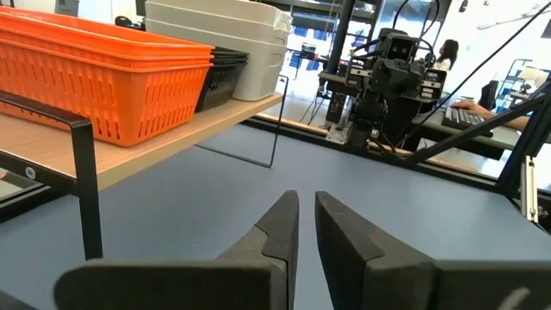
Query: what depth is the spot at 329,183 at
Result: 542 millimeters
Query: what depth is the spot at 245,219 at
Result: 390 millimeters
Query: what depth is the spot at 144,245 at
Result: 310 millimeters
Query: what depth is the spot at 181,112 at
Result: 239 millimeters
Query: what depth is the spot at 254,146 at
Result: 650 millimeters
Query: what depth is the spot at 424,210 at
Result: 509 millimeters
